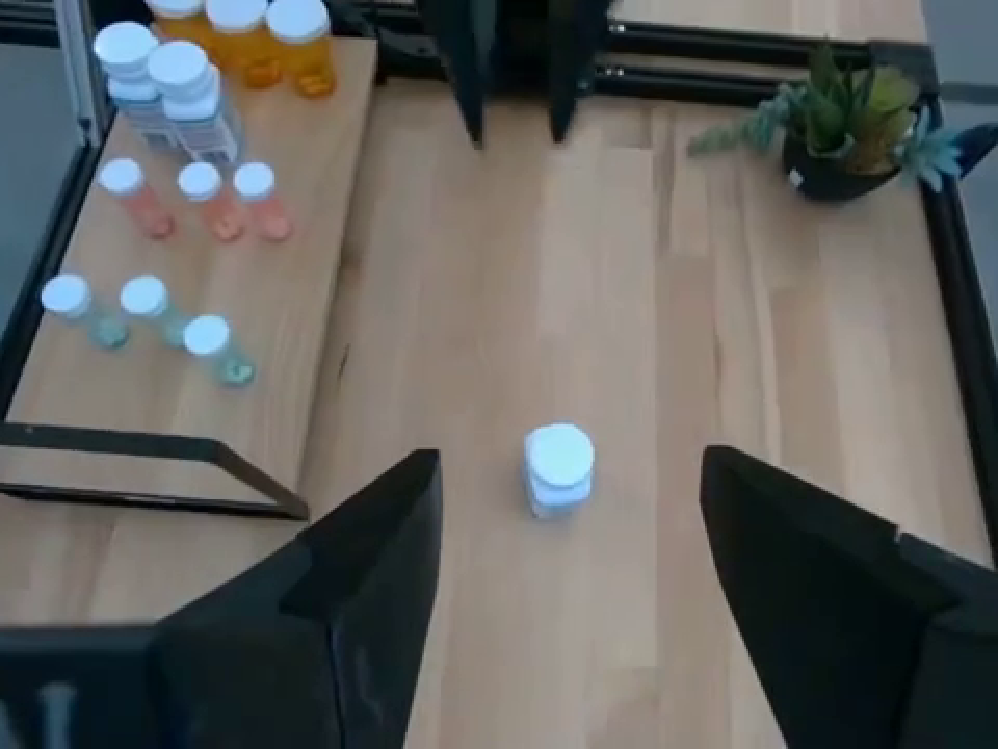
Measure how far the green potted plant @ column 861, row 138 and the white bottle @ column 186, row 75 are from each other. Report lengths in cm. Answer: 48.9
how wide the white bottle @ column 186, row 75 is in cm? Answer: 4.4
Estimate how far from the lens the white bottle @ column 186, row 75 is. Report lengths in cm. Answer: 44.7
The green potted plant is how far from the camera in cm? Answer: 50.3
